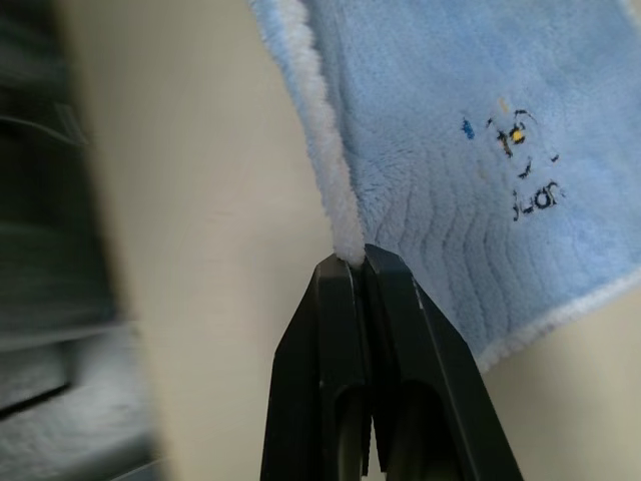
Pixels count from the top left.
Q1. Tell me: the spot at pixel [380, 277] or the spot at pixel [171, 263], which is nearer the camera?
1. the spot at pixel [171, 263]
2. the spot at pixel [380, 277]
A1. 2

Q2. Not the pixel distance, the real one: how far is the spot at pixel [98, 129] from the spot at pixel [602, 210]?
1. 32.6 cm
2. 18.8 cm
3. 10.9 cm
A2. 2

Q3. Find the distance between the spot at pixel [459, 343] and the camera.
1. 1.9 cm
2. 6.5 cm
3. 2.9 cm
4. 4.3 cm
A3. 2

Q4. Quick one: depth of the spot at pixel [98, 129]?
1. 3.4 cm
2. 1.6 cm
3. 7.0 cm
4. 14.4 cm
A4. 4

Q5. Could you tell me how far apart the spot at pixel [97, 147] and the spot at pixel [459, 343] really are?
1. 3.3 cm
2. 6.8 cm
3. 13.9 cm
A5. 3

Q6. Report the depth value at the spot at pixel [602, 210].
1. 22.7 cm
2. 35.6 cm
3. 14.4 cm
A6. 3

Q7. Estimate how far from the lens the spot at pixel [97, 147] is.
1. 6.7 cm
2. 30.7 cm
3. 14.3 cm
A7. 3

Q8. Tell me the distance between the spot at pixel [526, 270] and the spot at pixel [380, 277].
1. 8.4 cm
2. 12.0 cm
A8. 1

